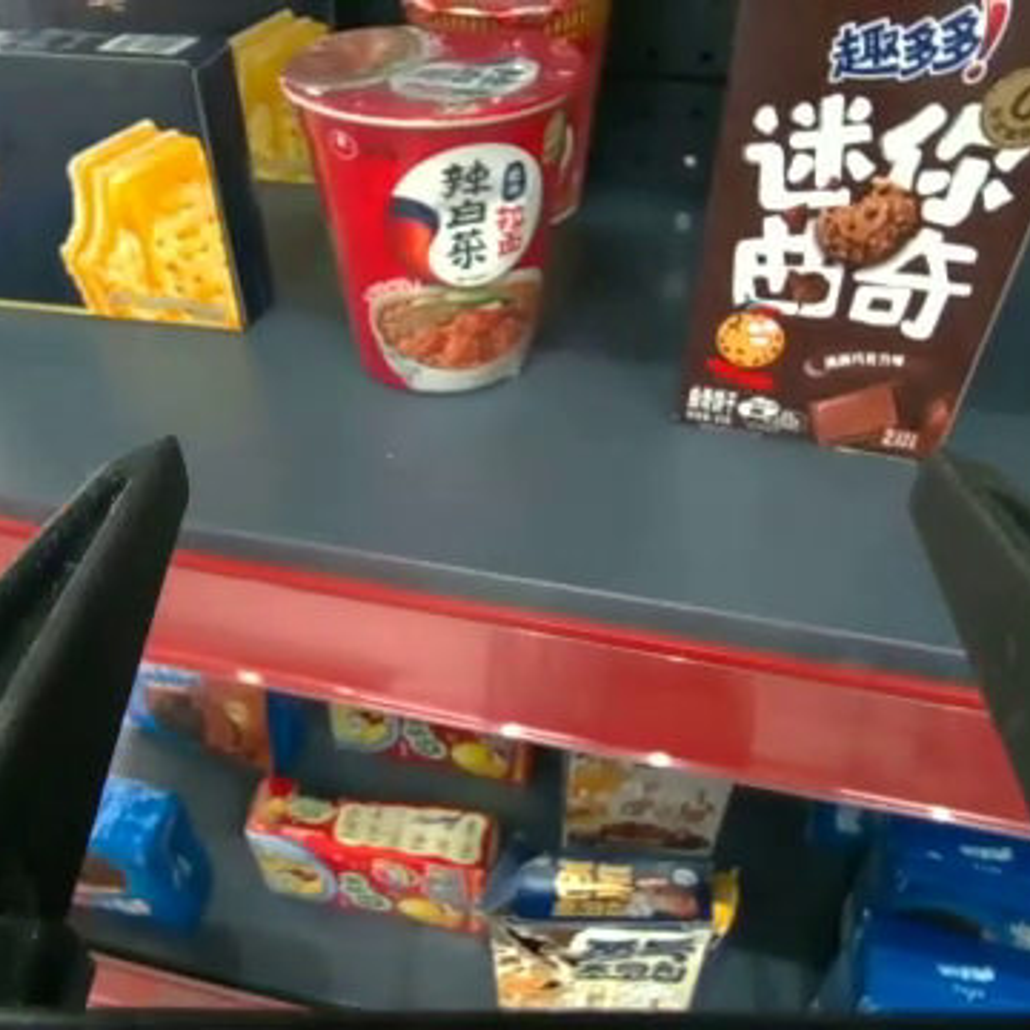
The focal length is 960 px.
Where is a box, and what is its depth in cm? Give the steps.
Position in the image: (905, 104)
Edges: (714, 181), (1028, 232)
Span in the image = sqrt((1028 - 714)**2 + (232 - 181)**2) = 318 px
Real span ~ 8.6 cm
Depth = focal length * real span / span in the image = 960 * 8.6 / 318 = 26.0 cm
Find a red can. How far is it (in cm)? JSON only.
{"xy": [433, 110], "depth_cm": 27.0}
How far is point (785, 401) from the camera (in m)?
0.32
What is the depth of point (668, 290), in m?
0.40
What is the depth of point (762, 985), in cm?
57.4
